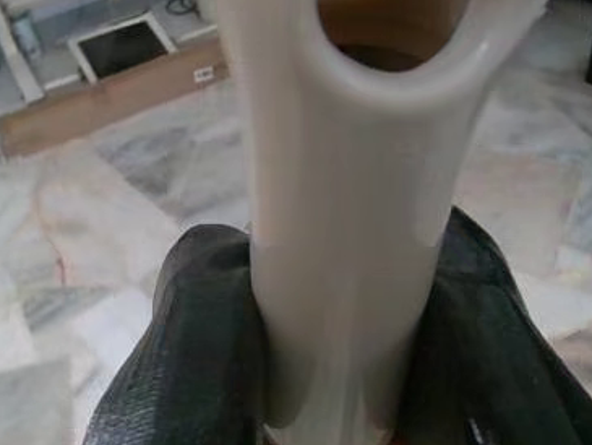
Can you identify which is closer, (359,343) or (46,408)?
(359,343)

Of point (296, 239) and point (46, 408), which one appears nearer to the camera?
point (296, 239)

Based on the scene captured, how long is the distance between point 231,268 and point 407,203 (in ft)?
0.08

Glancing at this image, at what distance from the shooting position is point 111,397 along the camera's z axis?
7.4 centimetres

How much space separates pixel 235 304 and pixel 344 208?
0.02 m

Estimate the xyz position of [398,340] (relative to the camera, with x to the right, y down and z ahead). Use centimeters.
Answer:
(1.1, 1.3, 7.5)

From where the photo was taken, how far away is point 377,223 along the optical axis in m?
0.07

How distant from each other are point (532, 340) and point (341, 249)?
0.03 metres

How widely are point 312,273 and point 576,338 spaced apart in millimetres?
1012

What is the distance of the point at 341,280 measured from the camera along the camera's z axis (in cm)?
6.9

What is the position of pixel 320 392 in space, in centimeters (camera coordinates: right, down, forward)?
(0.3, 2.1, 8.2)

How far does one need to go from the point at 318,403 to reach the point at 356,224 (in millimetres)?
29

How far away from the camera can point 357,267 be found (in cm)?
6.8

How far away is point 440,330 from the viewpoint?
7.1 cm

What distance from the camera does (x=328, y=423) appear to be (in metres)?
0.09

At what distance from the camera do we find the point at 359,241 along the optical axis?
66 millimetres

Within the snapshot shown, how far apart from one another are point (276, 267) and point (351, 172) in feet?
0.05

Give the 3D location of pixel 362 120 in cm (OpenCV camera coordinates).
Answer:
(0.6, -0.9, 6.0)

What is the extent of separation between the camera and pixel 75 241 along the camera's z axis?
1.30 m

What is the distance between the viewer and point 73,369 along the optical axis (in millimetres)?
1052

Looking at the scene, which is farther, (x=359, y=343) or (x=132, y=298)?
(x=132, y=298)
